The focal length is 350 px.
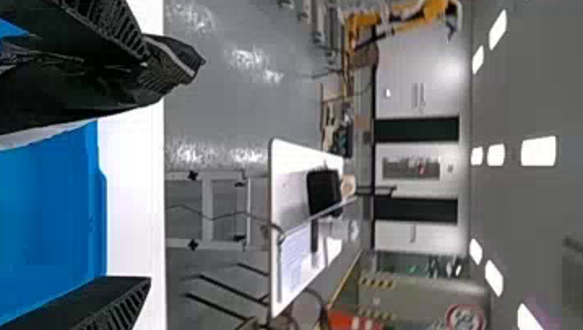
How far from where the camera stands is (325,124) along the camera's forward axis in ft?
15.806

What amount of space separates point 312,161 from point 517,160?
203.91 inches

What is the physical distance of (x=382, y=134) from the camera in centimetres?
899.4

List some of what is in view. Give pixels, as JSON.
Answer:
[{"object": "package", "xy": [60, 93]}]

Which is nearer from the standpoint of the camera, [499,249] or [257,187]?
[257,187]

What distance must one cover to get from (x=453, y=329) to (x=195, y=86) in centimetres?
426.4

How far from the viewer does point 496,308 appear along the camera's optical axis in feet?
21.117

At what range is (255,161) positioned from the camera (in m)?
2.776

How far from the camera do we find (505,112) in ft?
20.078

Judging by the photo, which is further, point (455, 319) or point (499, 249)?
point (499, 249)

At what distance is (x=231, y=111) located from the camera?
2.386 metres

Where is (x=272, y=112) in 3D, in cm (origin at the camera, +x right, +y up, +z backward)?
(-17.2, 45.2, -307.1)

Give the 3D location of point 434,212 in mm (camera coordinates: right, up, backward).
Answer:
(3518, -1166, -8715)

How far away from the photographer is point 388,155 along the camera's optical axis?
8974mm

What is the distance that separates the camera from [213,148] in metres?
2.179

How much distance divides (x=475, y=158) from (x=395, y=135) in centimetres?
188.0

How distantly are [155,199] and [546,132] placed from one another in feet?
16.932

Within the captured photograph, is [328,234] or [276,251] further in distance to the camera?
[328,234]
